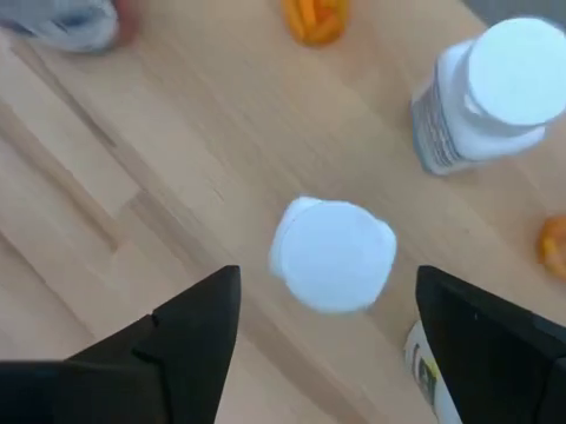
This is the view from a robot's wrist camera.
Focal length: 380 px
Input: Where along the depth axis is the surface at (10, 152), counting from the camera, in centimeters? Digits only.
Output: 40.2
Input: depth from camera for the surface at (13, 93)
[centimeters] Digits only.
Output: 40.5
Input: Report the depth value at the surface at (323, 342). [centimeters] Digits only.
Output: 21.8
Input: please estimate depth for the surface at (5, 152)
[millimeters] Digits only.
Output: 402
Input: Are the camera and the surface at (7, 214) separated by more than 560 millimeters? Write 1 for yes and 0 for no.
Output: 0
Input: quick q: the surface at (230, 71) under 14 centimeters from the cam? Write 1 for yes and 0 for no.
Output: 0
